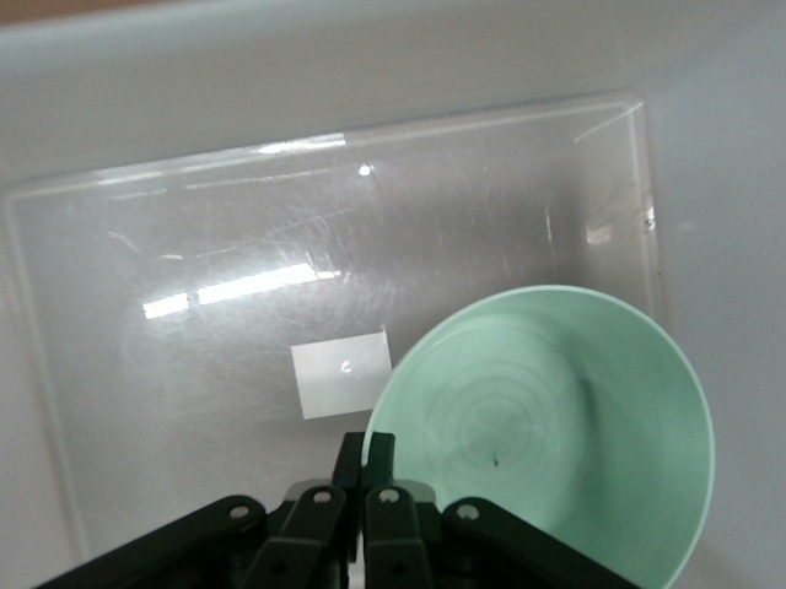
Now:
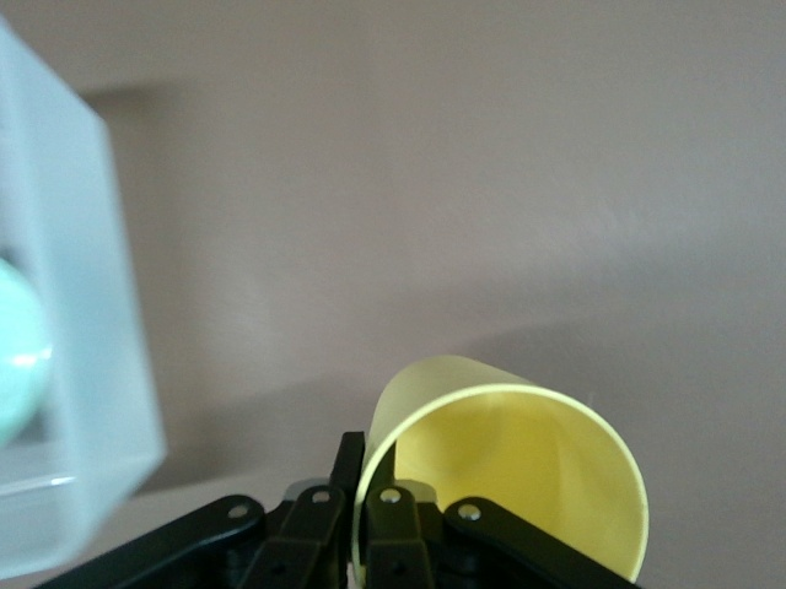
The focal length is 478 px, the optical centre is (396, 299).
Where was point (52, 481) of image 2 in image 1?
hidden
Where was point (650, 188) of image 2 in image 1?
out of view
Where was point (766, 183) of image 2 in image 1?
out of view
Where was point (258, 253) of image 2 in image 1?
out of view
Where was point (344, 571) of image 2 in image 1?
on the gripper
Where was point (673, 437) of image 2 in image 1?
out of view
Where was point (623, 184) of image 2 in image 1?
out of view
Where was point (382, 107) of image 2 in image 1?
out of view
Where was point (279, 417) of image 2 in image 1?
out of view
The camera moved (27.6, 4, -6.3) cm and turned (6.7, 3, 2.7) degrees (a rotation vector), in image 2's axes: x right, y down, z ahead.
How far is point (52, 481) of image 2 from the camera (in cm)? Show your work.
In image 1: hidden, so can't triangulate
Depth: about 28.3 cm
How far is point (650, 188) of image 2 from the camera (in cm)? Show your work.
In image 1: out of view, so can't triangulate
Depth: about 31.4 cm
